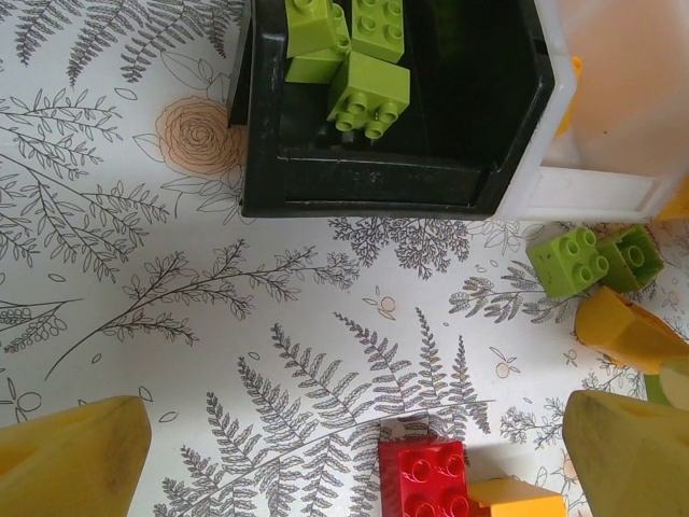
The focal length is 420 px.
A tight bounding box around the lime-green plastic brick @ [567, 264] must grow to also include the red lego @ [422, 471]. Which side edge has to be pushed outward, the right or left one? Left.
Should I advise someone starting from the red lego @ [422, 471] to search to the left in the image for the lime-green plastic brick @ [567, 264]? No.
